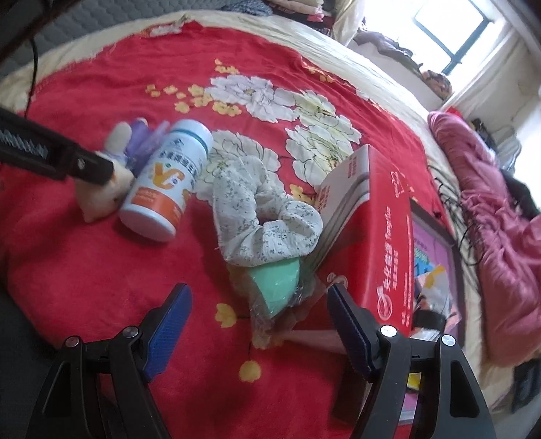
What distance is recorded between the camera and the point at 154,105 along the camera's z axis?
9.21 inches

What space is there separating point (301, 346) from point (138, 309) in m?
0.130

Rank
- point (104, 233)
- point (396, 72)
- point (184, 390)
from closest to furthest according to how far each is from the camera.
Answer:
point (184, 390)
point (104, 233)
point (396, 72)

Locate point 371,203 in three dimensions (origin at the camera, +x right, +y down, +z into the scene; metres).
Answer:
(0.075, -0.012, 0.155)

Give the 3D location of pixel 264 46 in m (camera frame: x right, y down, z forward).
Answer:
(-0.011, -0.459, 0.459)

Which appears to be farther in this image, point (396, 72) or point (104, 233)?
point (396, 72)

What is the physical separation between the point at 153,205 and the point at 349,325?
0.458 ft

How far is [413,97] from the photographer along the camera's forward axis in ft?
3.979

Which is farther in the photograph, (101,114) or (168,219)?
(101,114)

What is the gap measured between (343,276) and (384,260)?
0.107ft

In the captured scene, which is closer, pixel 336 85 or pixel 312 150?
pixel 312 150

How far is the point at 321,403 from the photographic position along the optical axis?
0.457 ft

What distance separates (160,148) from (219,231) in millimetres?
87

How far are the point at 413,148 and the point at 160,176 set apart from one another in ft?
2.052

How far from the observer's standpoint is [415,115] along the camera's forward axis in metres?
0.852

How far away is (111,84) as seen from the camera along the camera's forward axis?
0.752 ft

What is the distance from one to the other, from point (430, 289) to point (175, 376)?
0.224 m

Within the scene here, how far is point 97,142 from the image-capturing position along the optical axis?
0.580ft

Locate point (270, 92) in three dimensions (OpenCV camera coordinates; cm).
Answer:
(0.3, -22.9, 35.7)

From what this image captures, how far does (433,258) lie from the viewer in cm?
29.7

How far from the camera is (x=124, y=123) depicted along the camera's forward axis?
0.131 m

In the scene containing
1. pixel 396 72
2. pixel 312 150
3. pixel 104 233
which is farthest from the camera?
pixel 396 72

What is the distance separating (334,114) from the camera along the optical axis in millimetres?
399
